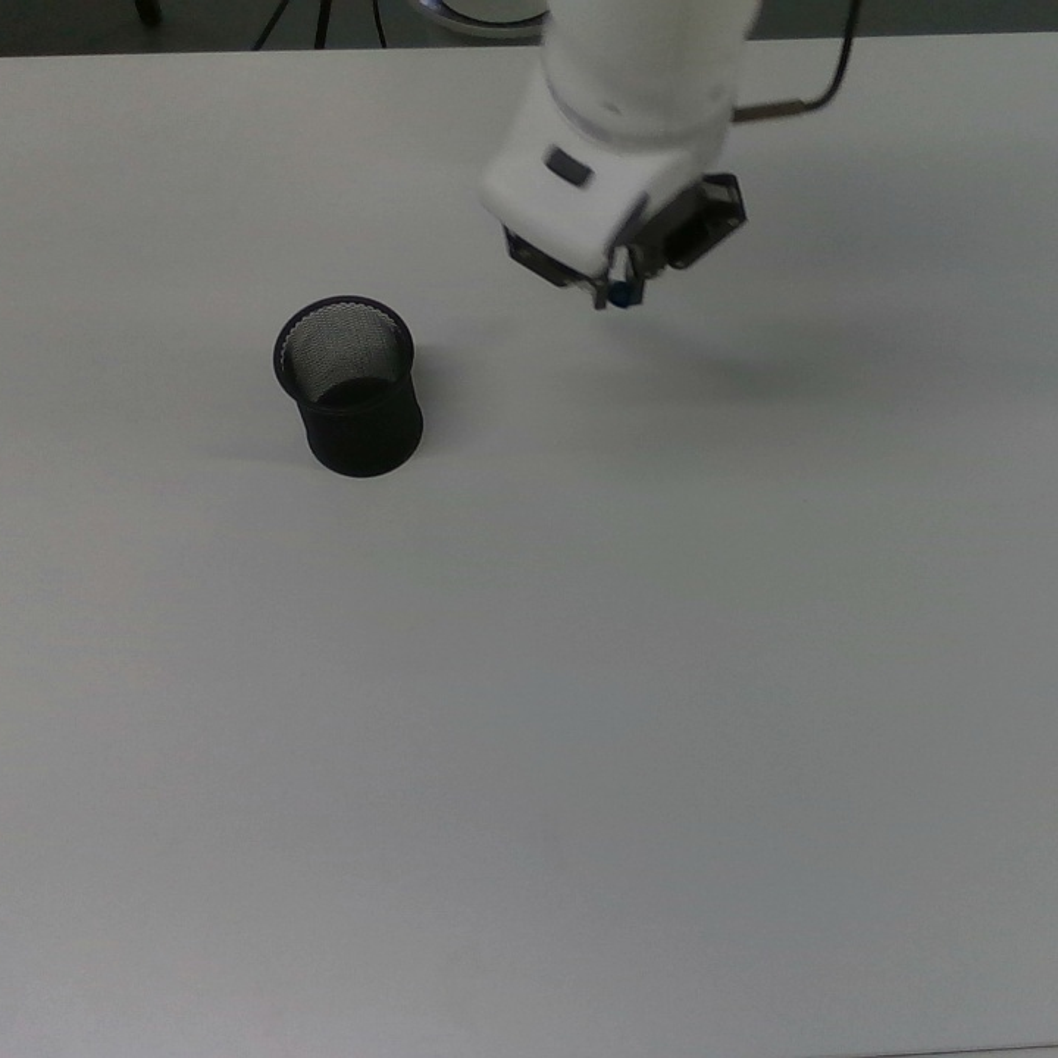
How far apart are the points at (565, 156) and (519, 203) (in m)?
0.028
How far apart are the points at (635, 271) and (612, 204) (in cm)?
18.8
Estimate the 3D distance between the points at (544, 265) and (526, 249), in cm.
2.2
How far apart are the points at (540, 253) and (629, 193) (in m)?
0.143
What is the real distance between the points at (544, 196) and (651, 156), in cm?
4.9
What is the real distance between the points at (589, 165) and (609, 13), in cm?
8.7
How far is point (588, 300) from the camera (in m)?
0.771
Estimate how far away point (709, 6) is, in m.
0.478
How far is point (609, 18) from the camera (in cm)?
48.3
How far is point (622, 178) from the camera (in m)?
0.559
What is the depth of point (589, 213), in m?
0.560
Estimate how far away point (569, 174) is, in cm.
56.1
